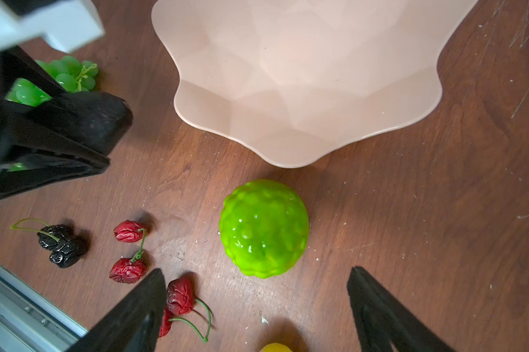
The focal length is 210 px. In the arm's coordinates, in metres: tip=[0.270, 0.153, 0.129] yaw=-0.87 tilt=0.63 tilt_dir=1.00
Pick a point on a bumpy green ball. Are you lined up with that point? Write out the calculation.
Bumpy green ball: at (263, 228)
Where the gripper would land if lowered vertically: (271, 246)
Gap right in the picture ≈ -0.006 m
Gap up in the picture ≈ 0.012 m
Picture right, in the arm's axes = (cos(yaw), sin(yaw)) = (cos(-0.87), sin(-0.87)) = (0.645, -0.764)
Picture up, in the arm's axes = (-sin(yaw), cos(yaw)) = (0.764, 0.645)
Move = gap right × picture right + gap up × picture up = -0.006 × (0.645, -0.764) + 0.012 × (0.764, 0.645) = (0.005, 0.012) m
Target = tip + move = (0.270, 0.153) + (0.005, 0.012) = (0.275, 0.165) m
Length of the move = √(0.005² + 0.012²) = 0.013 m
Lined up (within 0.02 m)? 0.013 < 0.02, so yes
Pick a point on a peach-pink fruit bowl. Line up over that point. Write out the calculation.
Peach-pink fruit bowl: at (310, 73)
Where the gripper would land if lowered vertically: (271, 246)
Gap right in the picture ≈ 0.035 m
Gap up in the picture ≈ 0.150 m
Picture right, in the arm's axes = (cos(yaw), sin(yaw)) = (cos(-0.87), sin(-0.87)) = (0.645, -0.764)
Picture up, in the arm's axes = (-sin(yaw), cos(yaw)) = (0.764, 0.645)
Move = gap right × picture right + gap up × picture up = 0.035 × (0.645, -0.764) + 0.150 × (0.764, 0.645) = (0.137, 0.070) m
Target = tip + move = (0.270, 0.153) + (0.137, 0.070) = (0.407, 0.223) m
Length of the move = √(0.137² + 0.070²) = 0.154 m
Lined up before the move (within 0.02 m)? 0.154 ≥ 0.02, so no
